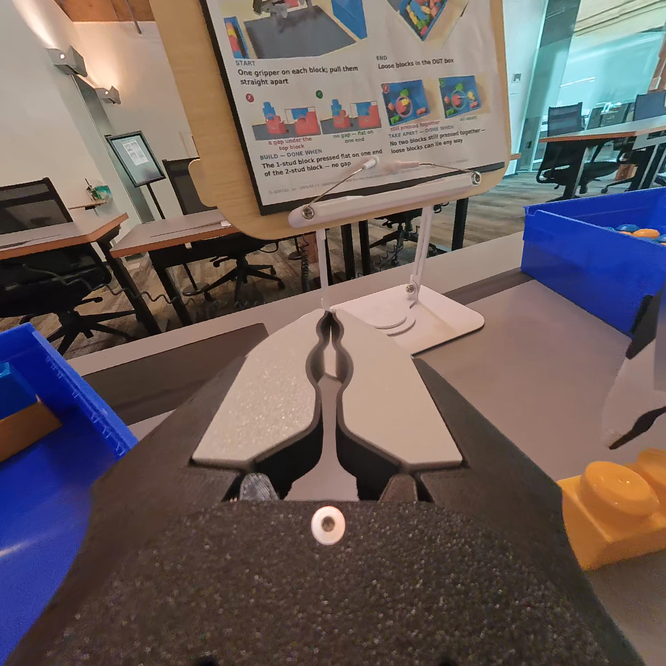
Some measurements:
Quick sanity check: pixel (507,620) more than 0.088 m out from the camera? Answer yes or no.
No
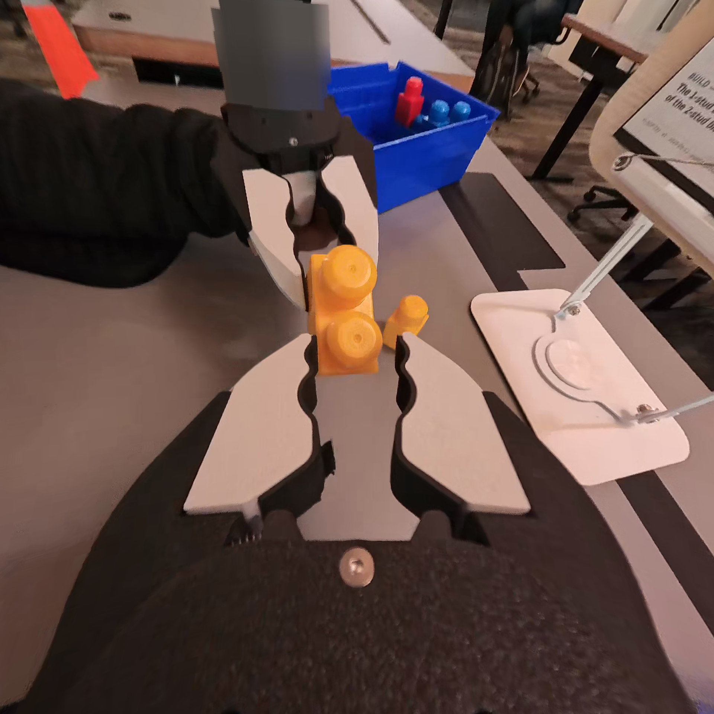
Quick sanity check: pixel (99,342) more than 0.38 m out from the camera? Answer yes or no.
No
